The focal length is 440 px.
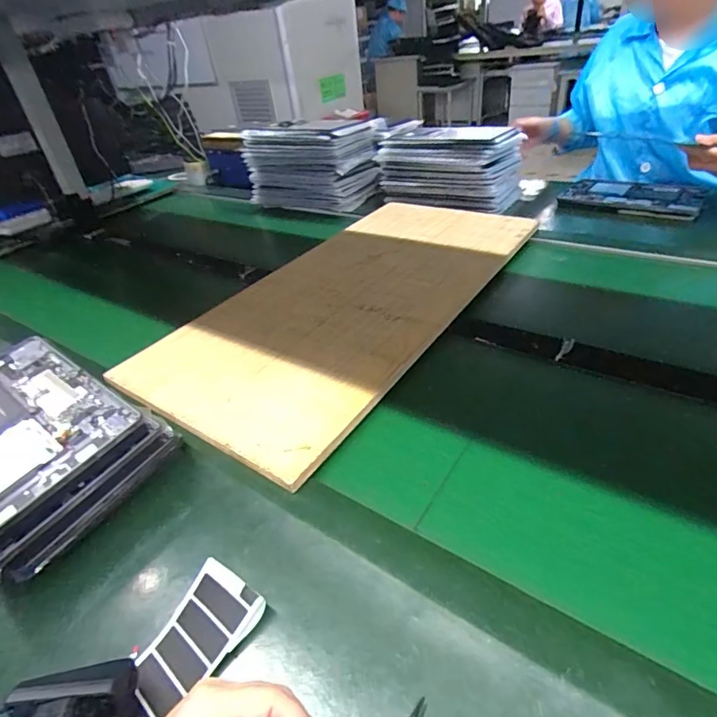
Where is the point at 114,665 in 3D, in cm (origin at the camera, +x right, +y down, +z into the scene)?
(-16.5, 20.8, 30.0)

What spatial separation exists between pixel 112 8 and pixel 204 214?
1.603ft

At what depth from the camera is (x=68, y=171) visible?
43.26 inches

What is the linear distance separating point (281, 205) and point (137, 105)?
1.676ft

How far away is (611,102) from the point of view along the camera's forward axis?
106.6 centimetres

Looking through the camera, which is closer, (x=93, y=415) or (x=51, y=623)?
(x=51, y=623)

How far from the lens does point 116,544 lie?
41.9 cm

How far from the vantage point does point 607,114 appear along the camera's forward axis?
1095mm

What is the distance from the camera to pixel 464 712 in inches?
11.16

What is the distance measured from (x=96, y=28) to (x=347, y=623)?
1414mm

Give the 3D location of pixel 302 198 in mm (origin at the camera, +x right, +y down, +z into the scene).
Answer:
(-137, -390, 1083)

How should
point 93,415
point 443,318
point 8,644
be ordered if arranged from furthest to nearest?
point 443,318, point 93,415, point 8,644

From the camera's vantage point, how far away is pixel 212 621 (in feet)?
1.103

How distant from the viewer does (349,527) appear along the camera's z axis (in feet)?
1.283

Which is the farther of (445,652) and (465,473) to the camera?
(465,473)

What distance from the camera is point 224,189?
1333mm

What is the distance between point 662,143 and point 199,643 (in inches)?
49.40

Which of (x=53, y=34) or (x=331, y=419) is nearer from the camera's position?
(x=331, y=419)

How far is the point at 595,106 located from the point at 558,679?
4.030 feet

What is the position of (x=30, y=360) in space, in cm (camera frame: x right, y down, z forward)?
(-38.2, 0.2, 51.6)

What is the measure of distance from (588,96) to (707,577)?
1119mm

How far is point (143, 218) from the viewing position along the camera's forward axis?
1.253m

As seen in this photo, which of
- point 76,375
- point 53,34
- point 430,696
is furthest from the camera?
point 53,34
